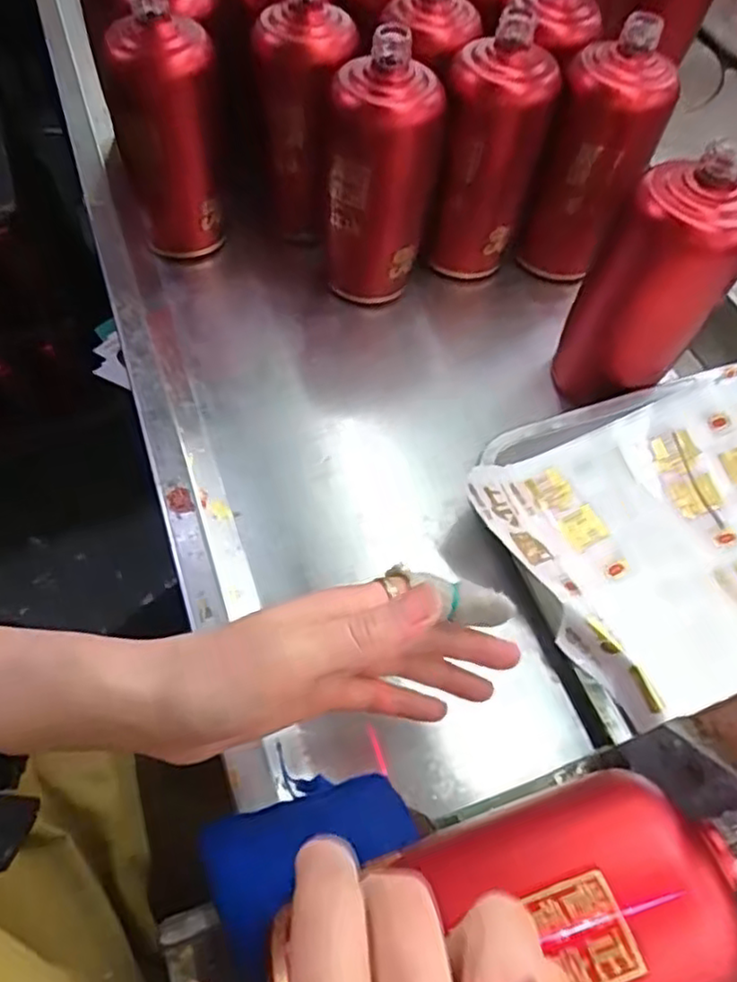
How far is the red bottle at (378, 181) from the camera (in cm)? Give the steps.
Edge pixels: (389, 23), (380, 304)
Physical size ≈ 21.2 cm
Size in pixels = sqrt((389 - 380)^2 + (304 - 23)^2) = 281 px
Focal length ≈ 670 px
Distance from the camera = focal length * physical size / size in pixels = 670 * 21.2 / 281 = 50.5 cm
